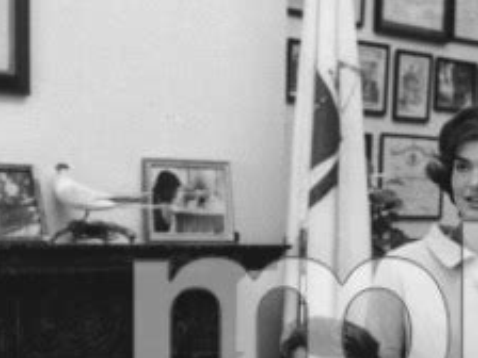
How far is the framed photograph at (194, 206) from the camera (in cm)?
358.2
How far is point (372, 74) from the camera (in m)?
4.76
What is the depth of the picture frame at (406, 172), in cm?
491.4
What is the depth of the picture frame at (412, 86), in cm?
491.8
